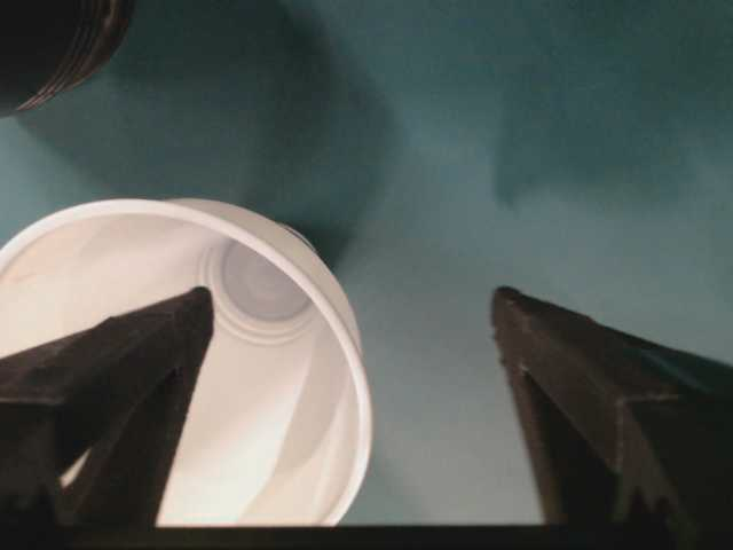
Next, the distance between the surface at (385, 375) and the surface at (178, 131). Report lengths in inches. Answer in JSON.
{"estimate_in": 3.6}
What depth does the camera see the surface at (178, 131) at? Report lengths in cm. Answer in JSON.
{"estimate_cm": 19.9}
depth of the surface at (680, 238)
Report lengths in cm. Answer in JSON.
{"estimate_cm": 19.2}
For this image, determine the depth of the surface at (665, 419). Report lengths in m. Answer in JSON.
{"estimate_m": 0.067}
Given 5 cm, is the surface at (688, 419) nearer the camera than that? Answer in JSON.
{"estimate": false}
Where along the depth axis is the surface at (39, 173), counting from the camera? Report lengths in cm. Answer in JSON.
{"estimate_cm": 20.8}
